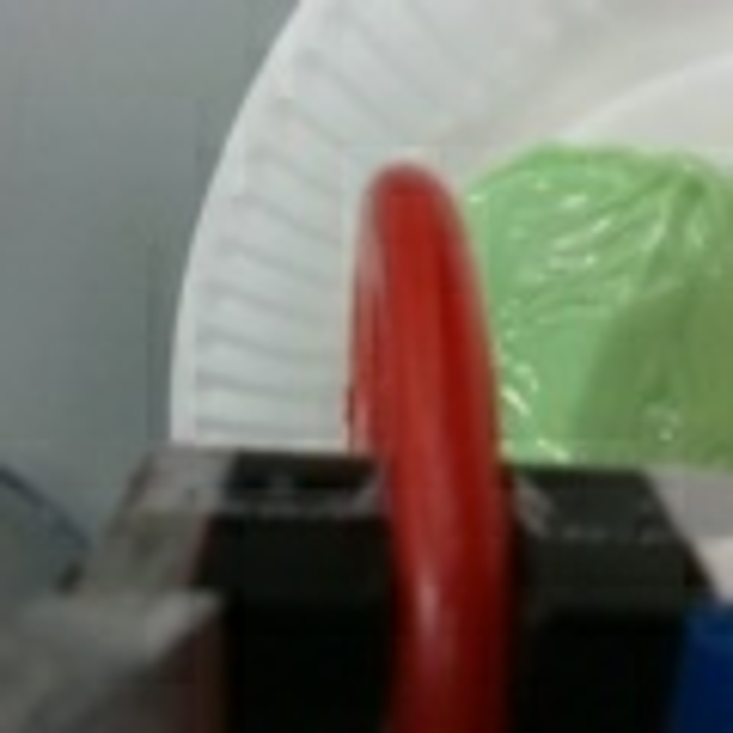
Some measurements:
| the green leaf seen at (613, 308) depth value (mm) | 129 |
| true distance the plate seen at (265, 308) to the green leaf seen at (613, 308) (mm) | 70 |
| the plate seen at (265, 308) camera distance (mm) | 173 |
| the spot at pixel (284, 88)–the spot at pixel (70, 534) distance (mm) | 130 |
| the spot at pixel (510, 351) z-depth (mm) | 141 |
